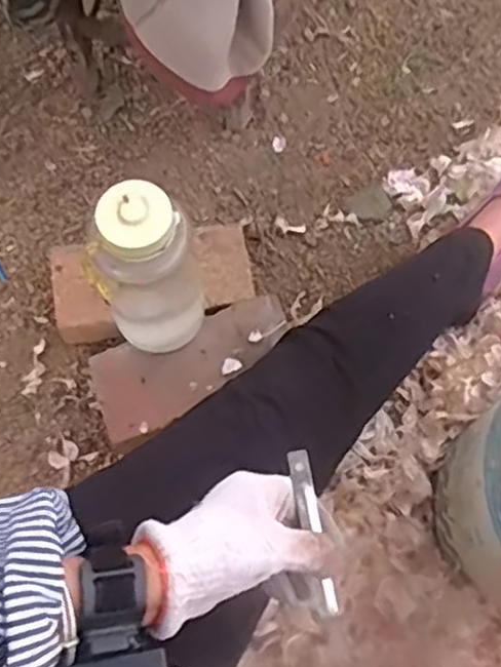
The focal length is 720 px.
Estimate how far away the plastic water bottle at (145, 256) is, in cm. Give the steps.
Edges: (123, 180), (163, 354)
Real size ~ 17.5 cm
Size in the image = sqrt((163 - 123)**2 + (354 - 180)**2) = 179 px
Distance from the camera = focal length * real size / size in the image = 720 * 17.5 / 179 = 70.4 cm
